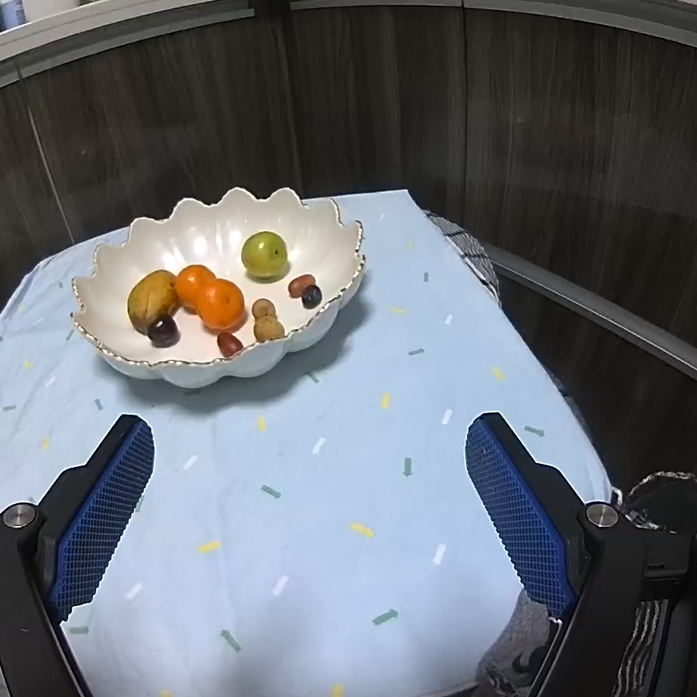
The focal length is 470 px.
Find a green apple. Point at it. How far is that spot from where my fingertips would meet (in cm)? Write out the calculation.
Where the fingertips would meet: at (312, 419), depth ≈ 12.9 cm
Green apple: at (266, 259), depth ≈ 47.2 cm
Forward = object depth - fingertip depth = 47.2 - 12.9 = 34.3 cm
Right of the fingertips ≈ -4.5 cm
Down from the fingertips ≈ -6.8 cm
Straight-line distance = √(forward² + right² + down²) = √(34.3² + (-4.5)² + (-6.8)²) = 35.3 cm
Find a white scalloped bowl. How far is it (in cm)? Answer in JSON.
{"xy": [198, 232], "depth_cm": 53.5}
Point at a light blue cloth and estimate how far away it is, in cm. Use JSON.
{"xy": [337, 618], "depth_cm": 21.8}
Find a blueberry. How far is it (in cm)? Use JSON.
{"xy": [165, 331], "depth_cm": 41.6}
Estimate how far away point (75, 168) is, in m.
0.63
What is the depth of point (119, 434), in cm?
10.0
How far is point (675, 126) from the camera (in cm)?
31.9
